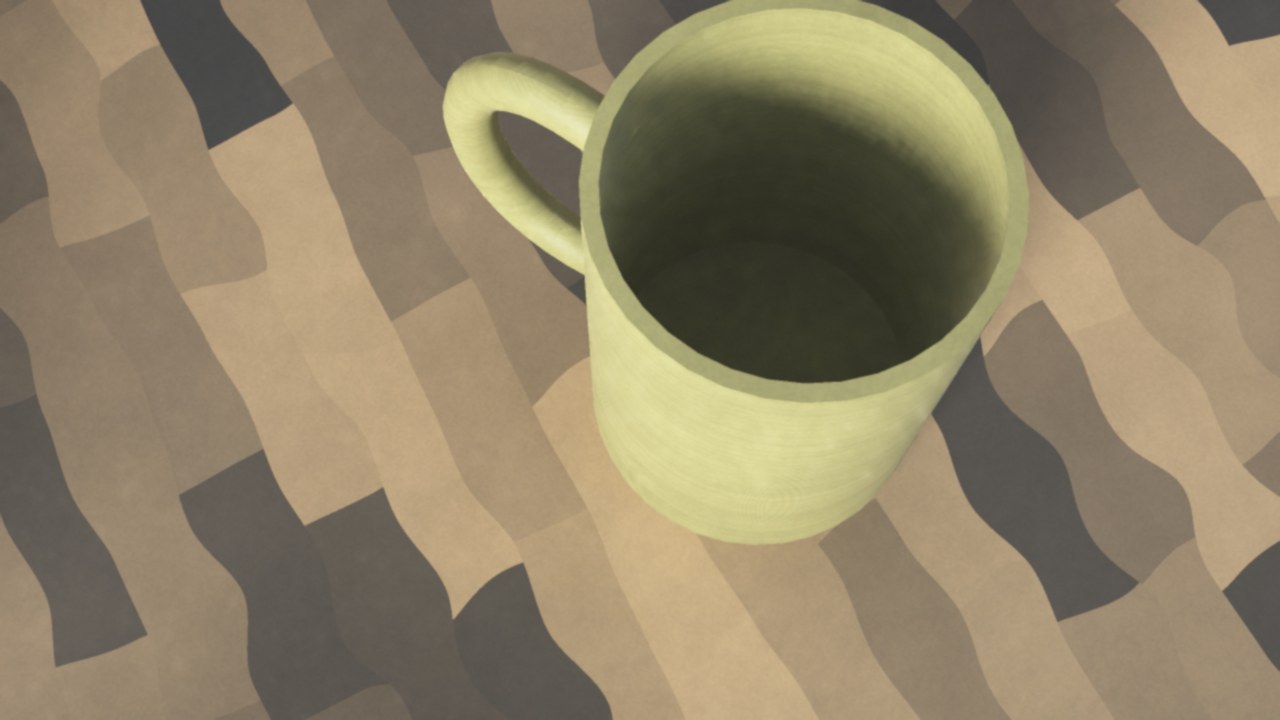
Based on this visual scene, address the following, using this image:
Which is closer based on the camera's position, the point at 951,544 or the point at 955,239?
the point at 955,239

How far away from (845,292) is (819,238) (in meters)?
0.014

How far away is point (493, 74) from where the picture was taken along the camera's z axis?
10.45 inches

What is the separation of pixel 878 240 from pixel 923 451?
1.88 inches

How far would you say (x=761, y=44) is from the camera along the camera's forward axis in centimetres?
26.2

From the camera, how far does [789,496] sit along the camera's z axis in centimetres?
28.6

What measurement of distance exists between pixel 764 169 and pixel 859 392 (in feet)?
0.288

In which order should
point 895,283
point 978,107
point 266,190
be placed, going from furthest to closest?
1. point 266,190
2. point 895,283
3. point 978,107

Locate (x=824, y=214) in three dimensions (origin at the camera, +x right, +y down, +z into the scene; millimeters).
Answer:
(38, -30, 321)

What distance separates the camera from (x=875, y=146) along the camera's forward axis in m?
0.286

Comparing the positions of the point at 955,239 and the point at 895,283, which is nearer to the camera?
the point at 955,239

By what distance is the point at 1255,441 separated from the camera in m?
0.333

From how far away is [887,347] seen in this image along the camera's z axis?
0.334 metres

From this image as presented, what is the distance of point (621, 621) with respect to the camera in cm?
31.9

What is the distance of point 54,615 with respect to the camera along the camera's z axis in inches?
12.55

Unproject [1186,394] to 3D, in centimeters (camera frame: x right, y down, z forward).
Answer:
(11.7, 0.7, 33.6)

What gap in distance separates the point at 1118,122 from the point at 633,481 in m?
0.139

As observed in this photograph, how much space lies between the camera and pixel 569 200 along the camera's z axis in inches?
13.75

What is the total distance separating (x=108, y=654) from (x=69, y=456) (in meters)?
0.043

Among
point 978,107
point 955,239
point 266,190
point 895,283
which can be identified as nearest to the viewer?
point 978,107

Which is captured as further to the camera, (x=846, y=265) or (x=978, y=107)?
(x=846, y=265)

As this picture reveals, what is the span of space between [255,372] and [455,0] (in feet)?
0.325

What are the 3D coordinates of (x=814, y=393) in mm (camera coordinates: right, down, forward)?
(26, 5, 231)
